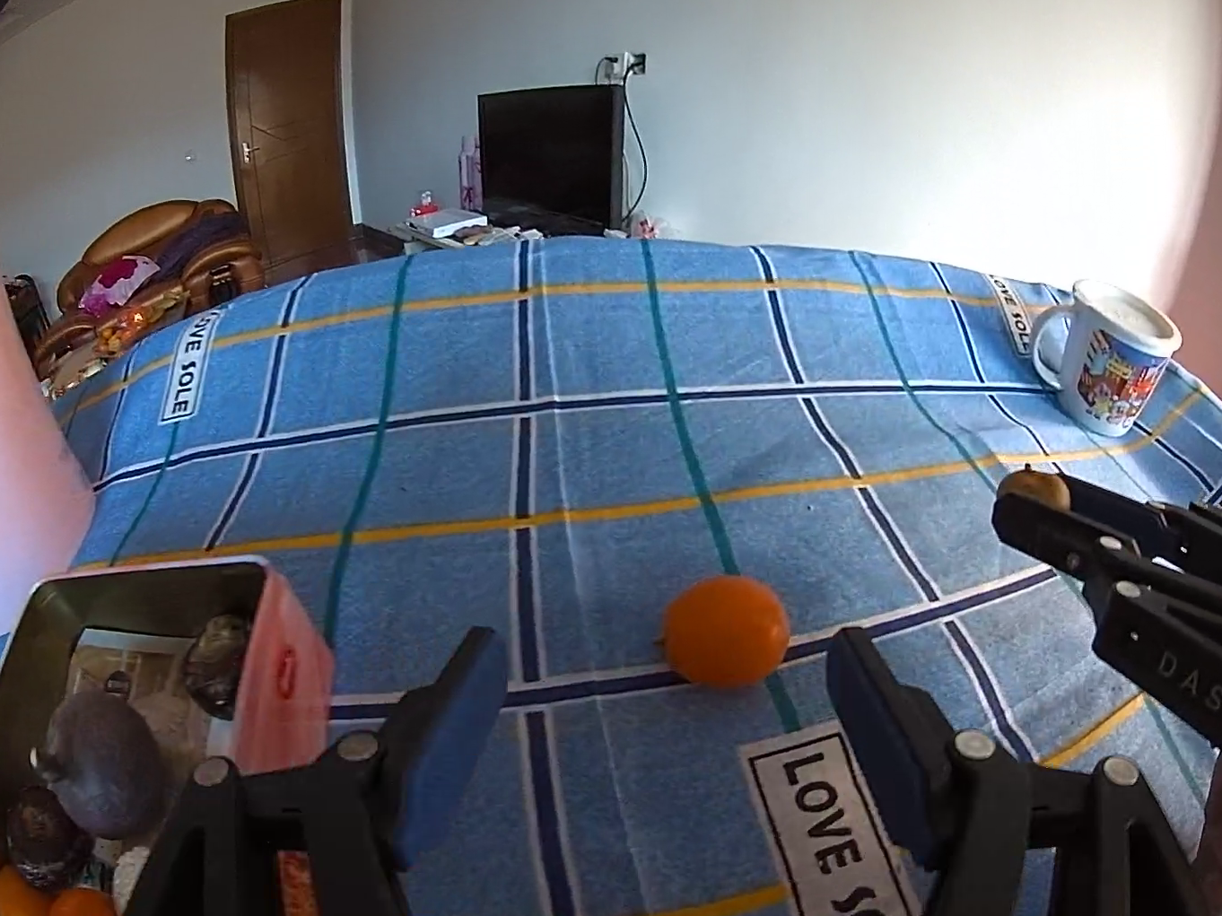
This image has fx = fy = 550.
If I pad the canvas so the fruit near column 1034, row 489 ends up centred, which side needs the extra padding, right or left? right
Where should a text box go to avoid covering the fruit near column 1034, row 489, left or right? left
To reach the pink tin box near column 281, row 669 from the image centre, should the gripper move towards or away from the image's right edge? away from
